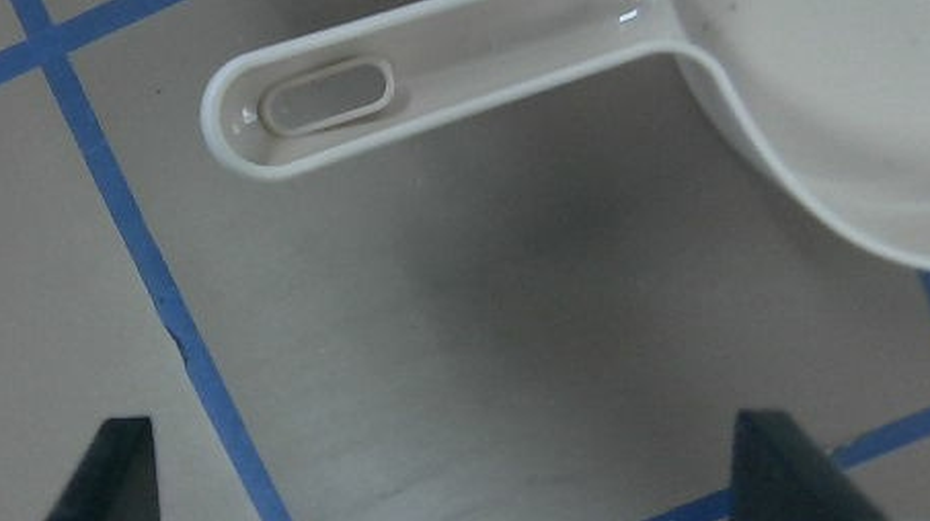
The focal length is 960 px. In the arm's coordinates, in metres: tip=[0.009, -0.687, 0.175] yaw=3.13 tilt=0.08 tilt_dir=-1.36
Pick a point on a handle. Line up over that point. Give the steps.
Handle: pixel (313, 101)
Where the gripper would land: (429, 246)
Gap right in the picture ≈ -0.030 m
Gap up in the picture ≈ 0.051 m
Picture right, in the arm's axes = (cos(yaw), sin(yaw)) = (cos(3.13), sin(3.13)) = (-1.000, 0.012)
Picture up, in the arm's axes = (-sin(yaw), cos(yaw)) = (-0.012, -1.000)
Move = gap right * picture right + gap up * picture up = -0.030 * (-1.000, 0.012) + 0.051 * (-0.012, -1.000) = (0.029, -0.051) m
Goal = tip + move = (0.009, -0.687) + (0.029, -0.051) = (0.038, -0.738) m
Length of the move = sqrt(0.029^2 + (-0.051)^2) = 0.059 m
Already lined up (within 0.02 m)? 0.059 >= 0.02, so no
